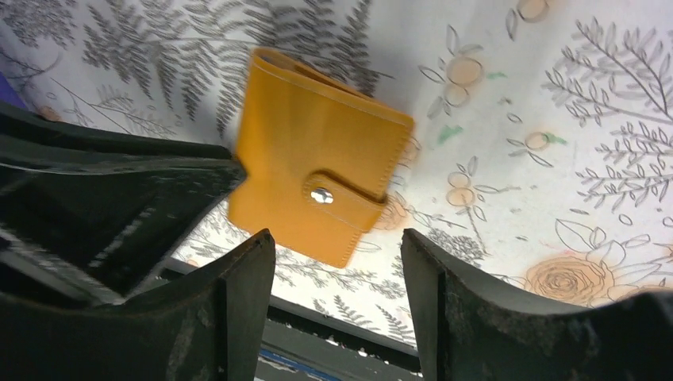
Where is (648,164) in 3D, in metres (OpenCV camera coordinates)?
(0.124, -0.012, 0.136)

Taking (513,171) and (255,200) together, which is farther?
(255,200)

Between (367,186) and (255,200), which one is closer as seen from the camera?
(367,186)

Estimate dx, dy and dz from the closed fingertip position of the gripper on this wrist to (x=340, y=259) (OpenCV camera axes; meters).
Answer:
(0.001, 0.018, 0.043)

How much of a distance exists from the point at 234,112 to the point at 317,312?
16.5 centimetres

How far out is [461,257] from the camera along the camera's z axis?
0.191m

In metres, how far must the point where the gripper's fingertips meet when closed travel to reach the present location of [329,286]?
0.101

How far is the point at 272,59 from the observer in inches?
5.65

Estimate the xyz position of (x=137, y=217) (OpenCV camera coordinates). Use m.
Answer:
(-0.087, 0.010, 0.147)

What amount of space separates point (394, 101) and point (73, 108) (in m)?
0.193

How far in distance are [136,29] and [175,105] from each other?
38 mm

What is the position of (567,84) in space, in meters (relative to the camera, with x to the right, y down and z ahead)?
(0.085, -0.041, 0.127)

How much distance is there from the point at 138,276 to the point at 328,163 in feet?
0.320

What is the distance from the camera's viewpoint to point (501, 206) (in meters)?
0.166

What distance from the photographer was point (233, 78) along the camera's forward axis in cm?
16.4

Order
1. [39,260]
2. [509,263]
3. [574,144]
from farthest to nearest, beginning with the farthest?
[509,263] > [574,144] > [39,260]

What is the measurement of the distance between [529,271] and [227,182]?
0.545 feet

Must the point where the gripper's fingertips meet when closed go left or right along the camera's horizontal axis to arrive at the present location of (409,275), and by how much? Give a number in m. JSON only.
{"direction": "right", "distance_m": 0.028}

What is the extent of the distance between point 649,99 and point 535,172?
4.5 centimetres

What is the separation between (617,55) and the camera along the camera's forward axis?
0.118m

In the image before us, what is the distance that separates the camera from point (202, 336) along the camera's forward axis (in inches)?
2.82

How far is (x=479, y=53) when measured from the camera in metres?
0.129

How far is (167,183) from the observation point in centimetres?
15.4

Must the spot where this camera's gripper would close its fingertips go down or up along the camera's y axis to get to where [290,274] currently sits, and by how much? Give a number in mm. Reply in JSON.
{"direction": "down", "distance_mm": 38}

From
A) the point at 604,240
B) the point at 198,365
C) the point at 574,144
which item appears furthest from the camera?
the point at 604,240

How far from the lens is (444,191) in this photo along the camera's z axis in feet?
0.555
